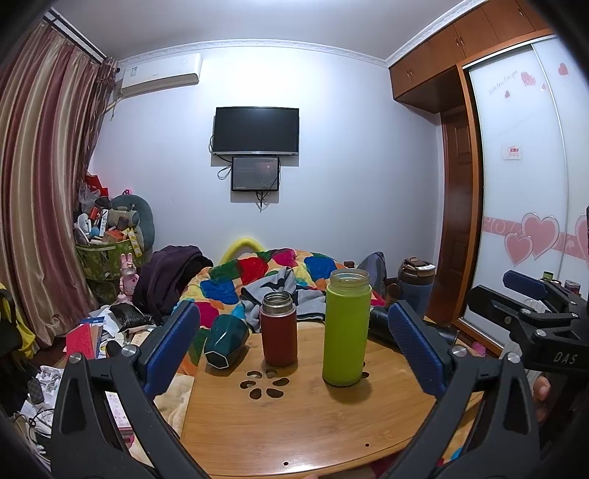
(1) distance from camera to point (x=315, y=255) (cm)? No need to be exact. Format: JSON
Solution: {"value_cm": 120}
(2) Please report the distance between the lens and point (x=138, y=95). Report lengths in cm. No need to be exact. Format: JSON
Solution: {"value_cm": 153}
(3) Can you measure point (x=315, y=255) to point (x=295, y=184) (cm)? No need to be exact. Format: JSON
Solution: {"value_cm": 99}
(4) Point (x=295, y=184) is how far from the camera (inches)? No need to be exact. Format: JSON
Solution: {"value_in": 78}
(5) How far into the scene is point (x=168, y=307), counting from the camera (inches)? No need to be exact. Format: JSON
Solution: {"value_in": 31}
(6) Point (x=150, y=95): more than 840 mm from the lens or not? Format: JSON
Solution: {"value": true}
